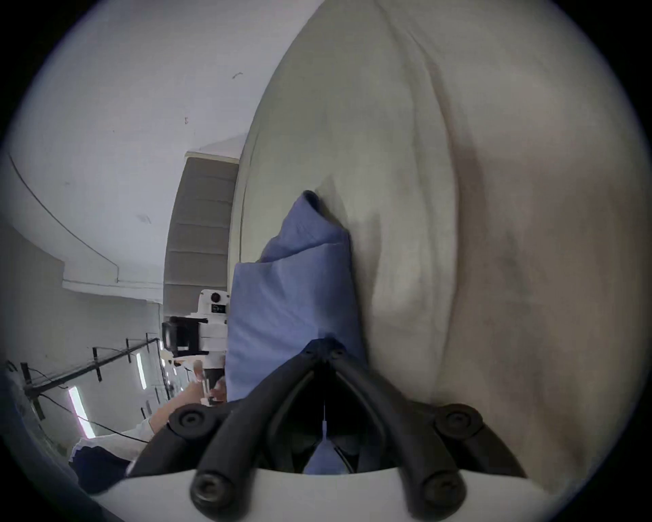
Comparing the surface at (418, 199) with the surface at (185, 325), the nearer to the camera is the surface at (418, 199).
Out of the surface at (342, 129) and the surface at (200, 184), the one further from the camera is the surface at (200, 184).
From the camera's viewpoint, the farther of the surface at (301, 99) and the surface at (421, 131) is the surface at (301, 99).
